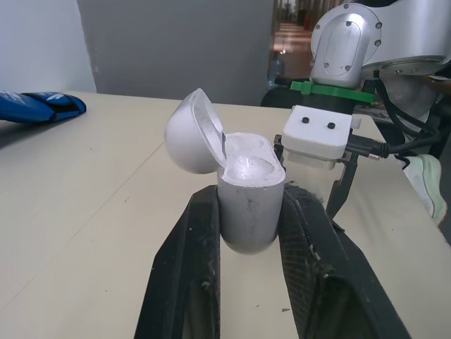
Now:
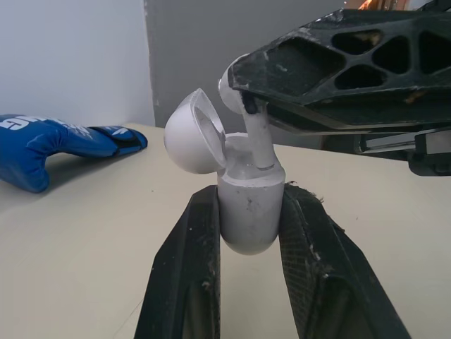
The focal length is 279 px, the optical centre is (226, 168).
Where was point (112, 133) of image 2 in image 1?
[47, 99]
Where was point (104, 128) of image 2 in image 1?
[38, 94]
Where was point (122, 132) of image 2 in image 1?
[57, 97]
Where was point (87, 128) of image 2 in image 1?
[19, 94]
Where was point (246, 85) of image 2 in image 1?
moved
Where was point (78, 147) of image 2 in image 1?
[9, 112]
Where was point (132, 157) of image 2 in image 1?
[70, 121]
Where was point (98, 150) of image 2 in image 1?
[32, 115]
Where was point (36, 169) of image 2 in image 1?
out of view
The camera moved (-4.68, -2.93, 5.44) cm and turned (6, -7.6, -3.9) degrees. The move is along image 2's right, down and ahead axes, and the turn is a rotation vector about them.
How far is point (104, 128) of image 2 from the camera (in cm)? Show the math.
Same point in image 1: (38, 94)
Lens distortion: small
Without the rotation = (38, 94) rotated by (-6, 7.6, 3.9) degrees = (95, 119)
Shift in x = 95 - 104 = -9 px, too small to triangulate
Depth: about 51.8 cm
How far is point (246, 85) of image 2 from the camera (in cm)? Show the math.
Same point in image 1: it moved, so can't triangulate
Depth: about 6.7 cm
